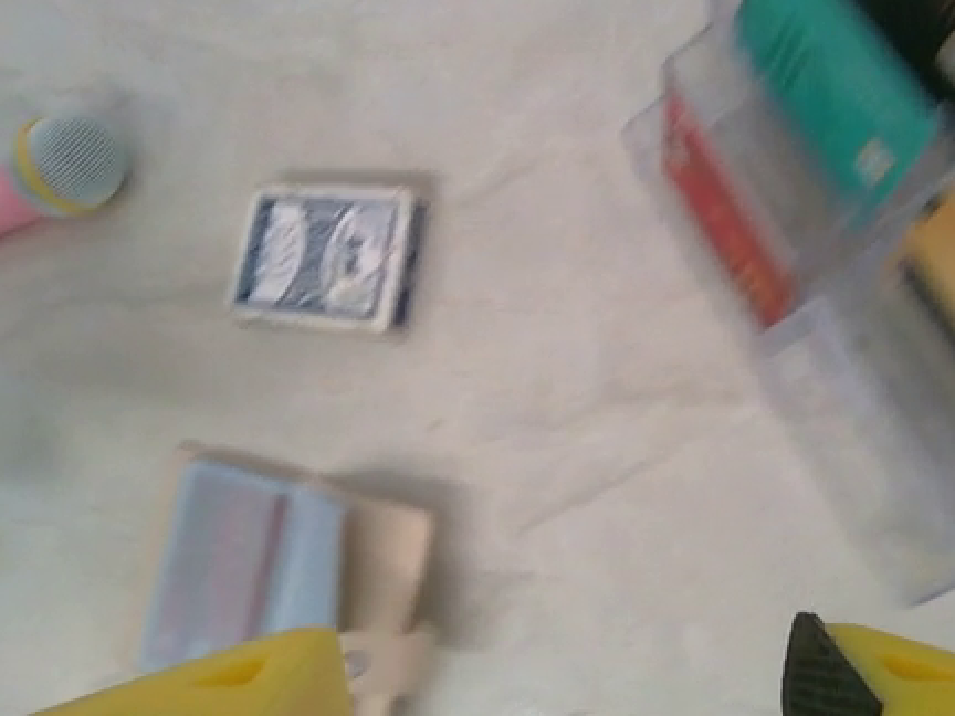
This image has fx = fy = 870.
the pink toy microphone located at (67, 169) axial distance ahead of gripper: 36.1 cm
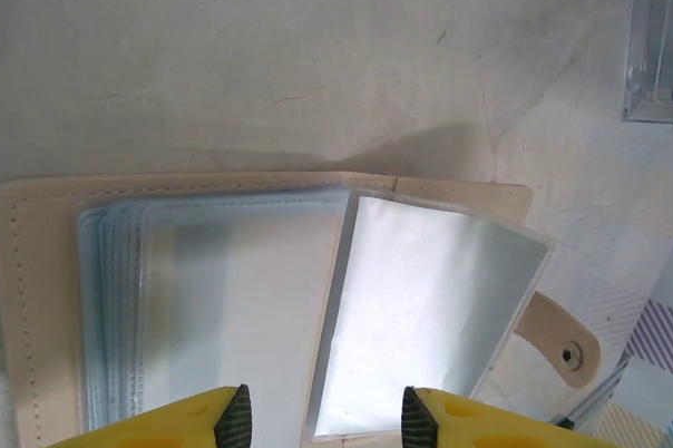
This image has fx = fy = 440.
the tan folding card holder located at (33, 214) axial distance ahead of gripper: 1.0 cm
